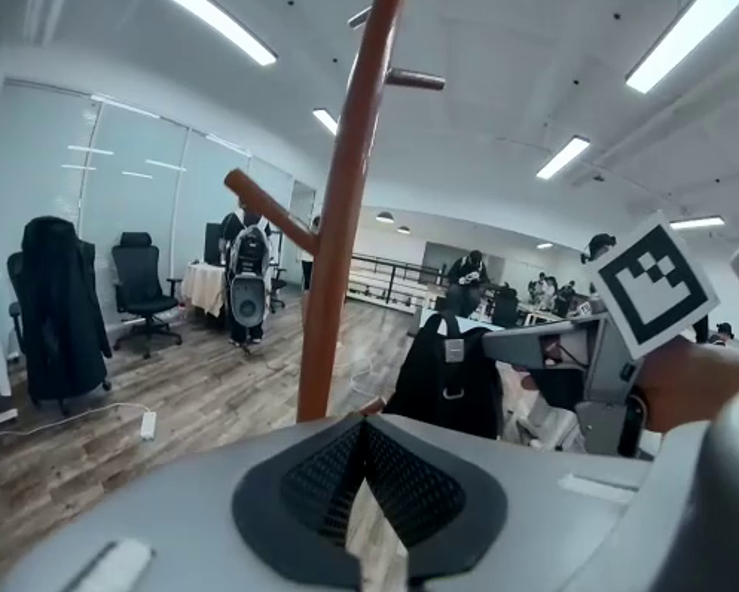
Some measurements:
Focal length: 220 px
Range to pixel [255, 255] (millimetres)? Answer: 2000 millimetres
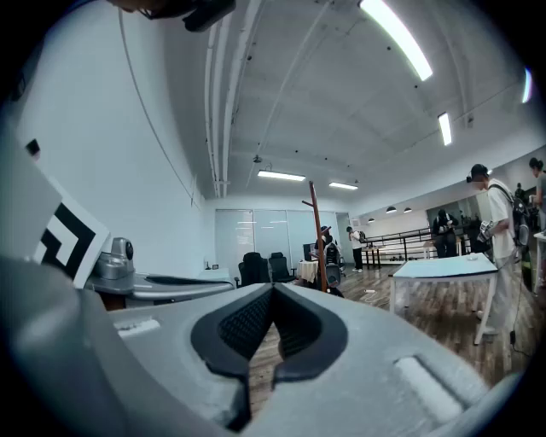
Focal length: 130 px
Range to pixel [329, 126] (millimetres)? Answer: 2443 millimetres
